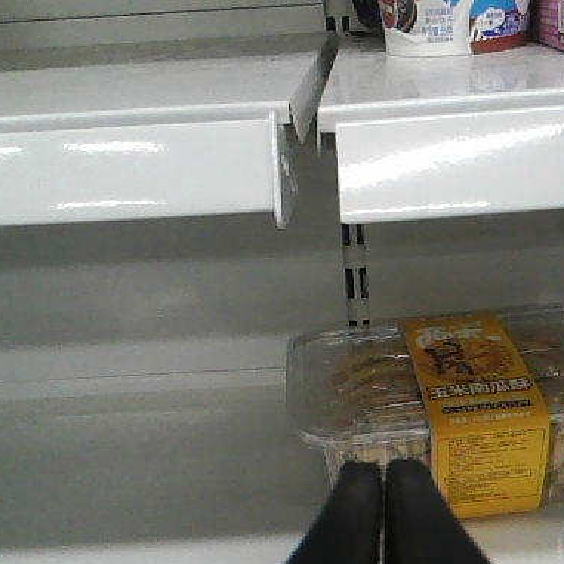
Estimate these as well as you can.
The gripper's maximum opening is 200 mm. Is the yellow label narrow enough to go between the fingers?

yes

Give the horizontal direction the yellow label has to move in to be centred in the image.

left

